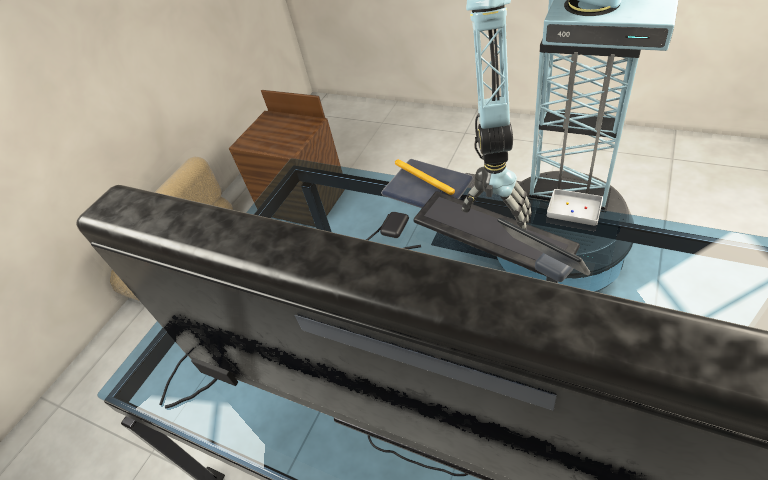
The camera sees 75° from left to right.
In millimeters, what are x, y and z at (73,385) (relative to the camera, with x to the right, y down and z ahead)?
(-1489, 698, 2405)

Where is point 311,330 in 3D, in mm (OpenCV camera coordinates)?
(-131, 164, 907)

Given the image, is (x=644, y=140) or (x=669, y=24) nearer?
(x=669, y=24)

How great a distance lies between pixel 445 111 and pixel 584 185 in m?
1.408

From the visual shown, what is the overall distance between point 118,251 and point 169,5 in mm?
2073

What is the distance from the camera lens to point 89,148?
235.9 centimetres

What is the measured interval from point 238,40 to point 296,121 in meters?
0.796

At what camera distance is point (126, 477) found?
2056 millimetres

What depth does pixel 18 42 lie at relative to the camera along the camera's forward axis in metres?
2.000

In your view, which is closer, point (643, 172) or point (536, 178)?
point (536, 178)

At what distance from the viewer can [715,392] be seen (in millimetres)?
611

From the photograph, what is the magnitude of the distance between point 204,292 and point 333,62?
298.6 centimetres

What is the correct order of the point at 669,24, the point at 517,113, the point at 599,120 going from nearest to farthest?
the point at 669,24 → the point at 599,120 → the point at 517,113

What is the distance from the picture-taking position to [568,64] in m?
2.945

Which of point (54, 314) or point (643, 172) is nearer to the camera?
point (54, 314)

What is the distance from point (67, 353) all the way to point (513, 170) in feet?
8.394

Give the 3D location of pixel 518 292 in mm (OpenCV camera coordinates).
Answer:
(201, 79, 751)

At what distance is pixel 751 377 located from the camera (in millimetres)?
614

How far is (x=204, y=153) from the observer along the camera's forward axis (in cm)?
302.7

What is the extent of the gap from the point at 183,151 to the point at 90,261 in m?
0.790

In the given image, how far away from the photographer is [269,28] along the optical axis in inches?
131.07

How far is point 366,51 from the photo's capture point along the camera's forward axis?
3.453 m

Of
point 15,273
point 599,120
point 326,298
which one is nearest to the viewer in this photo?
point 326,298
